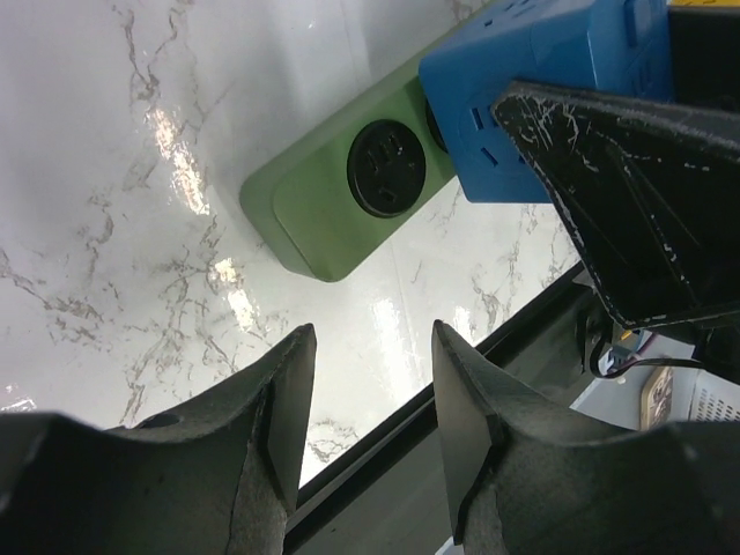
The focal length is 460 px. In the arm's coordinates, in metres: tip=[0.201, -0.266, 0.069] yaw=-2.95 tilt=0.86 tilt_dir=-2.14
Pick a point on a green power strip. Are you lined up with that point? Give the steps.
Green power strip: at (328, 202)
Where the gripper would land if lowered vertically: (281, 289)
Error right in the image ~ 0.004 m
Error up in the image ~ 0.040 m
Image right, in the arm's axes = (cos(yaw), sin(yaw)) = (cos(-2.95), sin(-2.95)) = (-0.982, -0.190)
Image up, in the arm's axes = (-sin(yaw), cos(yaw)) = (0.190, -0.982)
Move = error right * image right + error up * image up = 0.004 * (-0.982, -0.190) + 0.040 * (0.190, -0.982) = (0.004, -0.040) m
Target = tip + move = (0.201, -0.266) + (0.004, -0.040) = (0.205, -0.306) m
Distance to move = sqrt(0.004**2 + (-0.040)**2) = 0.040 m
Lined up (within 0.02 m)? 0.040 >= 0.02, so no
